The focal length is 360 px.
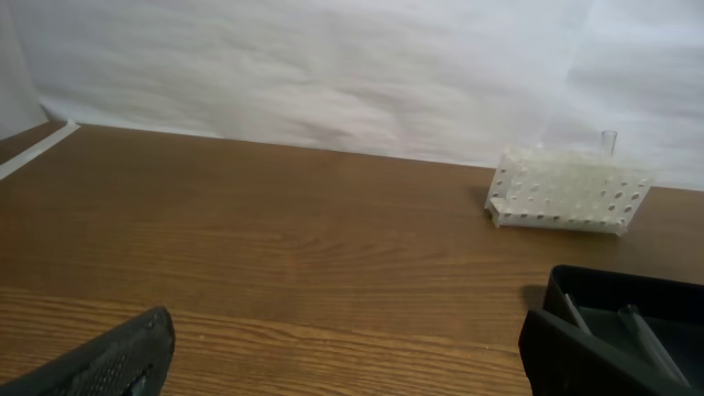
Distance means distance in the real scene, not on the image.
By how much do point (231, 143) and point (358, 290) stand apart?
1.289 ft

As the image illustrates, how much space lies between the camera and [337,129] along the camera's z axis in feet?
2.006

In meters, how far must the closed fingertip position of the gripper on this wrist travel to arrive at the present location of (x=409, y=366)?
0.213

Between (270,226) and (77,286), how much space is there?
0.627 ft

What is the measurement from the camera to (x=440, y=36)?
1.737ft

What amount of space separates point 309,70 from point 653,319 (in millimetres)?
528

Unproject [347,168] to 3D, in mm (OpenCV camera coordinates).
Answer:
(2, -49, 574)

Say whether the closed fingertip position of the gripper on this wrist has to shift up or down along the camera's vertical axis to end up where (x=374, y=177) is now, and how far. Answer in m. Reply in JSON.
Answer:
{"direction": "up", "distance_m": 0.069}

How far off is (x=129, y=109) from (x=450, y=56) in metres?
0.547

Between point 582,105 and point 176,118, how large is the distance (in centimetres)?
67.8

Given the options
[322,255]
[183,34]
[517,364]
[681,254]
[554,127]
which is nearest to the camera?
[517,364]

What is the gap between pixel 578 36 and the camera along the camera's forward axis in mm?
519

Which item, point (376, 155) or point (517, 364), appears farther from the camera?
point (376, 155)

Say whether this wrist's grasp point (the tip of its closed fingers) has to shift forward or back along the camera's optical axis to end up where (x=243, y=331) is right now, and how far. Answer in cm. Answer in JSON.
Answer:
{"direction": "forward", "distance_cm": 19.7}

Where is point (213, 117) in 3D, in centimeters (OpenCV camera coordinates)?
(-22.8, -14.2, 61.4)

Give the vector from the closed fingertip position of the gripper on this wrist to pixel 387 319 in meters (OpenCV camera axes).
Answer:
(0.038, 0.072, 0.222)

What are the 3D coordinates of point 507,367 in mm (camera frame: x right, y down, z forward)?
(130, 136, 285)

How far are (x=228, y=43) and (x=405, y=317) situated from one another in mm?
481

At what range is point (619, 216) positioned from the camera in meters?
0.453

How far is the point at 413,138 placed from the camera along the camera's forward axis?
0.611 meters

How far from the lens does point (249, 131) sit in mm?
623

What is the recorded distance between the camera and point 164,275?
1.116 feet

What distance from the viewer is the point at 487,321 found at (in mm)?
326

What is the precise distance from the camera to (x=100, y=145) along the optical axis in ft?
1.852

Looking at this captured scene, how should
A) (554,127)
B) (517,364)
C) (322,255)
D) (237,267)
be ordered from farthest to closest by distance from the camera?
1. (554,127)
2. (322,255)
3. (237,267)
4. (517,364)

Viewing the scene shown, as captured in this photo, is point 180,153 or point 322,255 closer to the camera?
point 322,255
